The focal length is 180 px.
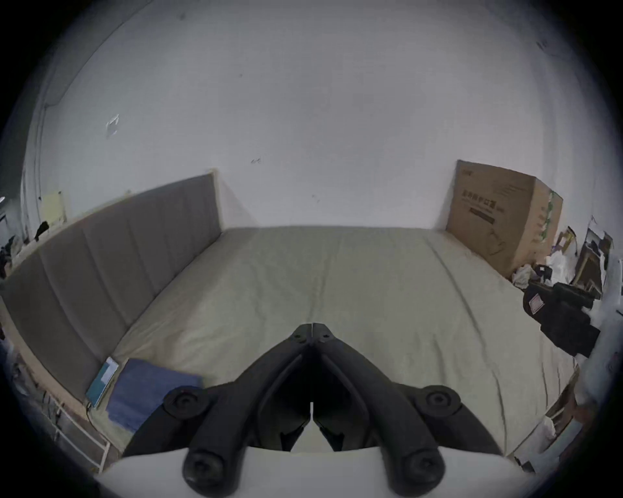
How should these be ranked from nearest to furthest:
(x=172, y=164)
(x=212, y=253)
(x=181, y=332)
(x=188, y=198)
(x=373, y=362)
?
(x=373, y=362)
(x=181, y=332)
(x=188, y=198)
(x=212, y=253)
(x=172, y=164)

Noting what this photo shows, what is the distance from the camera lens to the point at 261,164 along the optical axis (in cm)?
92.9

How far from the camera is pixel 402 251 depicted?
775 mm

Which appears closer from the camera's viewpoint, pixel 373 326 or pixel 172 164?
pixel 373 326

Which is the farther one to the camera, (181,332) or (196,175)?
(196,175)

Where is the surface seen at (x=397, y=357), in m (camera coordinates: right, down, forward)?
(0.190, 0.237, 0.334)

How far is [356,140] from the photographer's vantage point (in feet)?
2.80

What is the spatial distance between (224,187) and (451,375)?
1.27 metres

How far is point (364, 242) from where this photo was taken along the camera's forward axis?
2.825ft

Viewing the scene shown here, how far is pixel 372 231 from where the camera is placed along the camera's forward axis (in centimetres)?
100.6

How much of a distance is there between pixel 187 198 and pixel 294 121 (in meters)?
0.66

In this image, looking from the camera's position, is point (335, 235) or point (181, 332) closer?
point (181, 332)

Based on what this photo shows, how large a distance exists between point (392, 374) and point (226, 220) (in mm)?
1135

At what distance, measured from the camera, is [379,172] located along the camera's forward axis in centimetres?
93.0

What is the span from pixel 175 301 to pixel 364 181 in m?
1.04

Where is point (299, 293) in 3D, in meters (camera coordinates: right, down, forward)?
(-0.037, 0.131, 0.540)

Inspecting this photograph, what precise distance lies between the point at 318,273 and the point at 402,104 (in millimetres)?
1013

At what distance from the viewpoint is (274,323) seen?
1.436ft

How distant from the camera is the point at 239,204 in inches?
40.74

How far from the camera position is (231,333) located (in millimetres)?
402

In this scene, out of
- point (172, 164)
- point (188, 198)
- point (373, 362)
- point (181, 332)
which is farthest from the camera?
point (172, 164)

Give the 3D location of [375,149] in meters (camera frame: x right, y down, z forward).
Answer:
(0.349, -0.549, 0.870)

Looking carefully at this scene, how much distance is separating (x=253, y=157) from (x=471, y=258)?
4.215 ft
